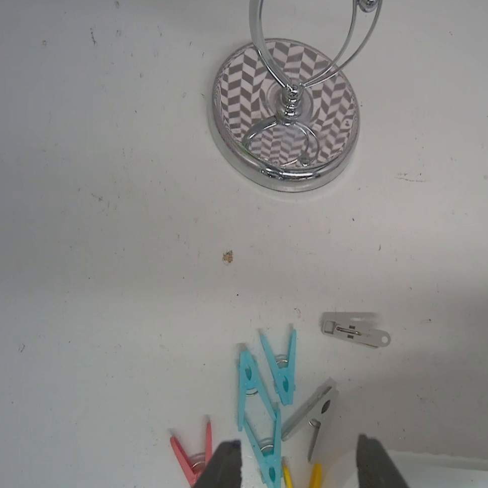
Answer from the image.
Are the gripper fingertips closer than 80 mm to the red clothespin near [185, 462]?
no

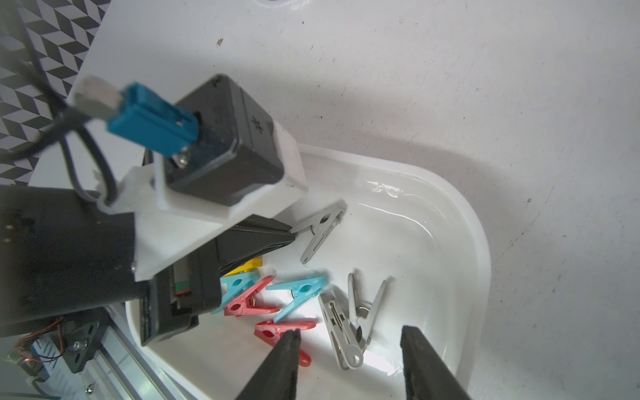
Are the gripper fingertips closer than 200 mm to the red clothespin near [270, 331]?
yes

